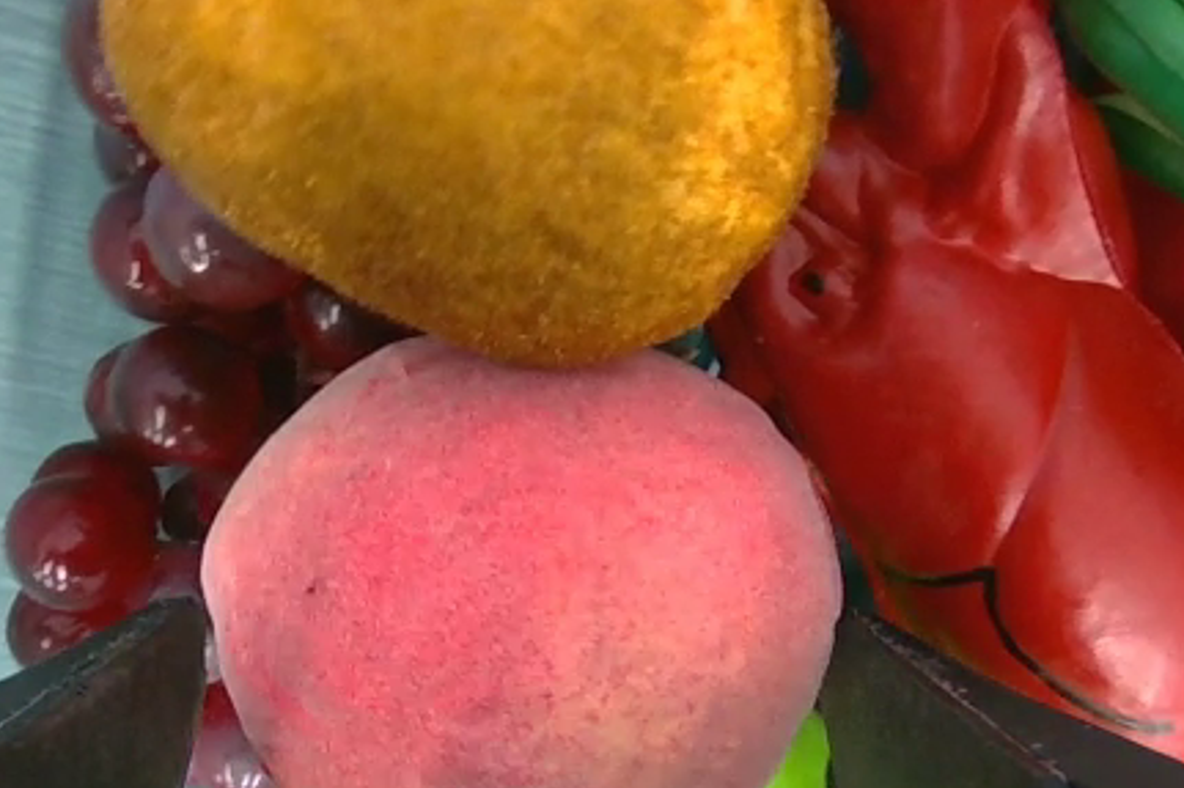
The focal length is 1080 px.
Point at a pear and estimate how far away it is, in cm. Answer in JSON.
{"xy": [506, 86], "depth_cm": 8.0}
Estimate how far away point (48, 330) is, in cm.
20.0
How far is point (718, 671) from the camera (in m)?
0.109
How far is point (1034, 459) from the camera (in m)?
0.117
